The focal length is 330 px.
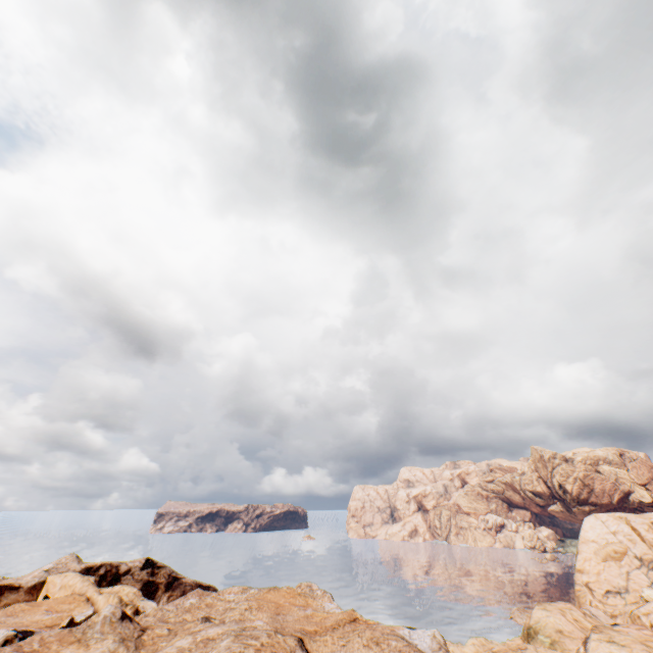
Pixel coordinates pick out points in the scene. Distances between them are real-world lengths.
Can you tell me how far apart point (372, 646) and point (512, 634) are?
55.2 meters

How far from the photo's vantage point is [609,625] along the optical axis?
1083 inches

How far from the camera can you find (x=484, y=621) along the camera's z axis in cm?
6644

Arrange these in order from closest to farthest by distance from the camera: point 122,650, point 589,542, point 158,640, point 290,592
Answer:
1. point 122,650
2. point 158,640
3. point 290,592
4. point 589,542

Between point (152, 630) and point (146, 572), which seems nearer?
point (152, 630)

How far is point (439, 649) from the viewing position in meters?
28.0

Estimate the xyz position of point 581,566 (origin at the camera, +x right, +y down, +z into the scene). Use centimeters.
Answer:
(5794, 5469, 7431)

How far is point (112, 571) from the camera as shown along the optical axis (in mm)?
65125

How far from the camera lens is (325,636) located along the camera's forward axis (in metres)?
28.6

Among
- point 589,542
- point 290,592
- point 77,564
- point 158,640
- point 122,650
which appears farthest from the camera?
point 589,542

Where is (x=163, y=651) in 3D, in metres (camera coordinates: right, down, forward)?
(-14.40, 28.76, 28.89)

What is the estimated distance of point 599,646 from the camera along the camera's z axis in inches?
982

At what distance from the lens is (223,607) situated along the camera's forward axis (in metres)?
40.6

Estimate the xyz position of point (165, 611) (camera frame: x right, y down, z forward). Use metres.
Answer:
(-20.95, 37.18, 42.56)

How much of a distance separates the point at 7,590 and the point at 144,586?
2337 cm

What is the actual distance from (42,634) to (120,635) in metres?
6.94

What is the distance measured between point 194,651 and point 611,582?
88060 millimetres

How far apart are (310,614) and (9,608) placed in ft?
134

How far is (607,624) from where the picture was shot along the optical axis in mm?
27734

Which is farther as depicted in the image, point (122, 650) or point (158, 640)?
point (158, 640)

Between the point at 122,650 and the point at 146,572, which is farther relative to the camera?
the point at 146,572

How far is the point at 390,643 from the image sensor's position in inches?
1061

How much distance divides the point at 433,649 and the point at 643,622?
57.5 meters
